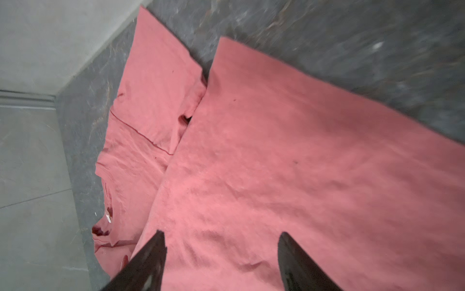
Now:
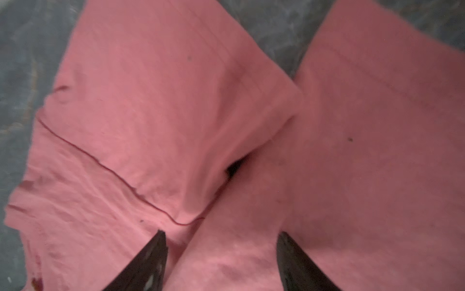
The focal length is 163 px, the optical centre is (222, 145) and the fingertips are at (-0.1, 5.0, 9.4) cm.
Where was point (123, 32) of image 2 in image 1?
[146, 63]
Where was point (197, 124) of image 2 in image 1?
[177, 104]
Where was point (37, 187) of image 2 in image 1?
[110, 149]
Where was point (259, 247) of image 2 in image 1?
[200, 158]
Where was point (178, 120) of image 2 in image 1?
[170, 103]
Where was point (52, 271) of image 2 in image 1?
[117, 201]
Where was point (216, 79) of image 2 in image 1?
[183, 80]
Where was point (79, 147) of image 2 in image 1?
[128, 124]
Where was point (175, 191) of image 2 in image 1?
[169, 139]
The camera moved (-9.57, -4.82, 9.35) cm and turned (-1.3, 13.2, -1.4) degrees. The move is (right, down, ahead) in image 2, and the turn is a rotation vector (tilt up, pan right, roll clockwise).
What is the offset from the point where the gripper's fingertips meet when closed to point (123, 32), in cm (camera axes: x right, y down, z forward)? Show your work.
Same point in image 1: (146, 63)
Lens distortion: small
Corrected for the turn = (146, 63) rotated by (1.3, -13.2, 1.4) degrees = (95, 43)
Parallax in x = 95 - 123 = -28 px
Pixels from centre = 95 - 222 = -127 px
Depth = (focal length × move right - pixels from centre × move ahead) / parallax = (163 × (-9.57) - (-127) × 9.35) / (-28) = (-1559.91 - (-1187.45)) / (-28) = -372.46 / (-28) = 13.3 cm
Right of the camera ≈ -8.1 cm
Down from the camera ≈ -8.7 cm
Offset = (right, down, depth) - fingertips = (-8.1, -8.7, 13.3) - (-0.1, 5.0, 9.4) = (-8.0, -13.7, 3.9) cm
Would the fingertips close on that exact spot? no
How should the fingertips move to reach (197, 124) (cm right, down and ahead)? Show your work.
Same point in image 1: (177, 104)
Lens distortion: small
Corrected for the turn = (177, 104) rotated by (1.3, -13.2, 1.4) degrees = (134, 94)
Parallax in x = 134 - 197 = -63 px
Pixels from centre = 134 - 222 = -88 px
Depth = (focal length × move right - pixels from centre × move ahead) / parallax = (163 × (-9.57) - (-88) × 9.35) / (-63) = (-1559.91 - (-822.8)) / (-63) = -737.11 / (-63) = 11.7 cm
Right of the camera = (x - centre x) × depth / focal length = (197 - 222) × 11.7 / 163 = -1.8 cm
Down from the camera = (y - centre y) × depth / focal length = (124 - 145) × 11.7 / 163 = -1.5 cm
Offset = (right, down, depth) - fingertips = (-1.8, -1.5, 11.7) - (-0.1, 5.0, 9.4) = (-1.7, -6.5, 2.3) cm
Would the fingertips close on that exact spot? no
